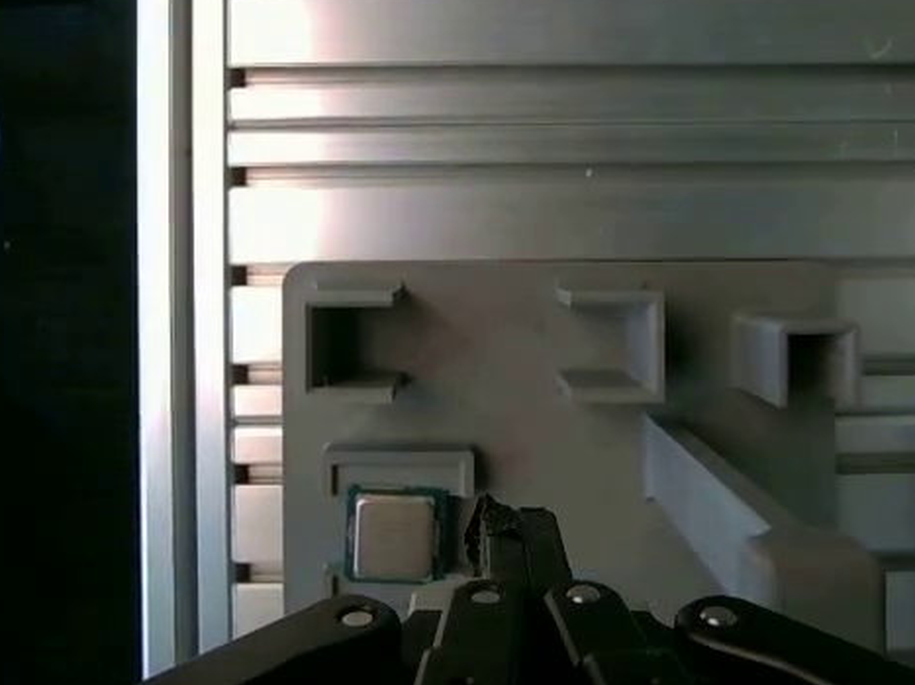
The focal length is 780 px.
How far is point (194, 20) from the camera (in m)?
0.314
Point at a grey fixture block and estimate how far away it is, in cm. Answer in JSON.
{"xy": [776, 341], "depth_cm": 26.9}
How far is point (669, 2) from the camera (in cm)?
31.5
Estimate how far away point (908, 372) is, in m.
0.314
